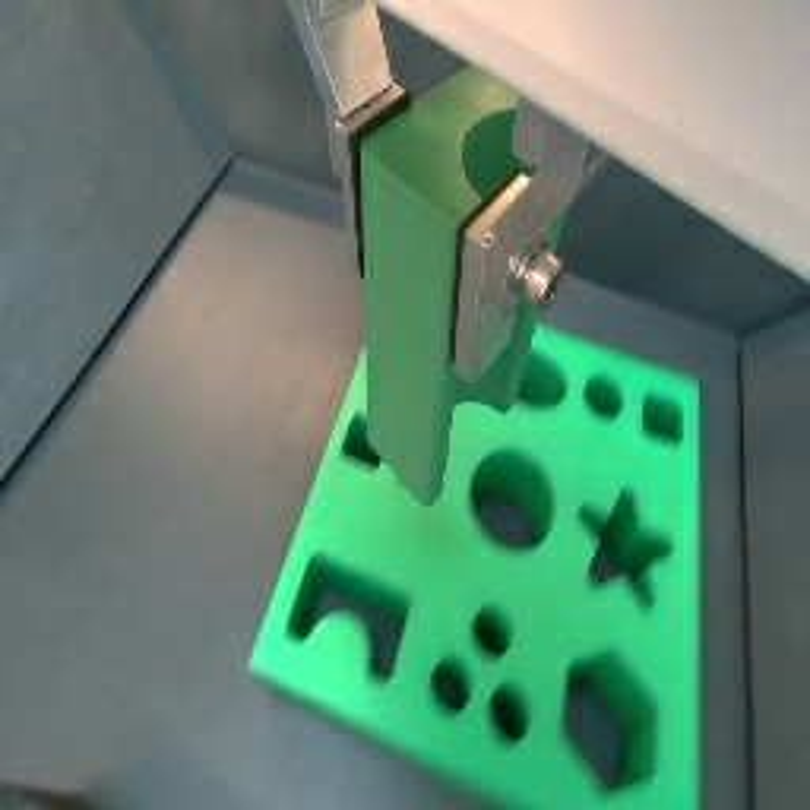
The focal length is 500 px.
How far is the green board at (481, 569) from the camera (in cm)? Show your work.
True size ≈ 24.1 cm
Opposite edges: (286, 569), (697, 569)
Size in pixels = 697 - 286 = 411 px
Distance = focal length · true size / size in pixels = 500 · 24.1 / 411 = 29.3 cm
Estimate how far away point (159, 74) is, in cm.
47.4
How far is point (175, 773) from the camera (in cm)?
28.3
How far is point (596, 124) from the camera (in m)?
0.072
